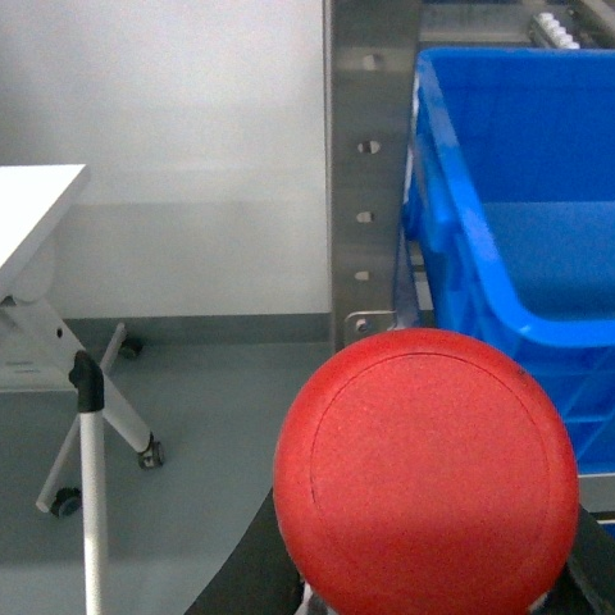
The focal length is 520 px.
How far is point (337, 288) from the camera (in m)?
0.399
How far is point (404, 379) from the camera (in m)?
0.065
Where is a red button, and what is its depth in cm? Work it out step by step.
Location: (426, 472)
Edge pixels: (274, 471), (577, 471)
Span in the image = 577 − 274 = 303 px
True span ≈ 3.7 cm
Distance = focal length × true span / span in the image = 520 × 3.7 / 303 = 6.3 cm
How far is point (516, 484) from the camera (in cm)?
6.1
